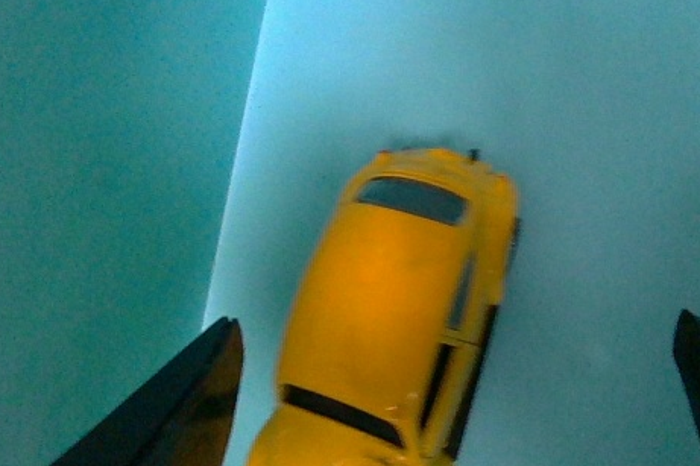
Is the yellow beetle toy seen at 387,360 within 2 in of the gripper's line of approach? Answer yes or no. yes
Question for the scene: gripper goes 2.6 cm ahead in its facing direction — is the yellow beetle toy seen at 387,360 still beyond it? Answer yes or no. no
